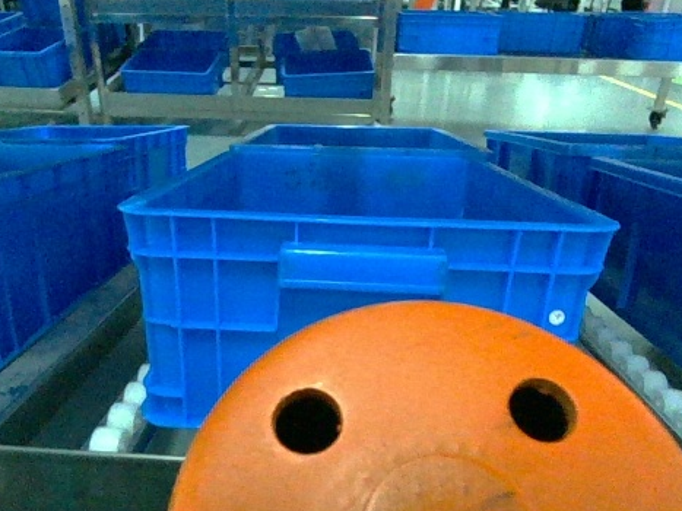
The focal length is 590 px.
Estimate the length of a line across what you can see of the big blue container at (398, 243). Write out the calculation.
True size ~ 31.7 cm
Endpoints: (144, 302), (572, 204)
Size in the image = sqrt((572 - 144)**2 + (302 - 204)**2) = 439 px
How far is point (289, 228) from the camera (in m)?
0.360
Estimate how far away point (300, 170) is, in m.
0.747
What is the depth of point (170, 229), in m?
0.368
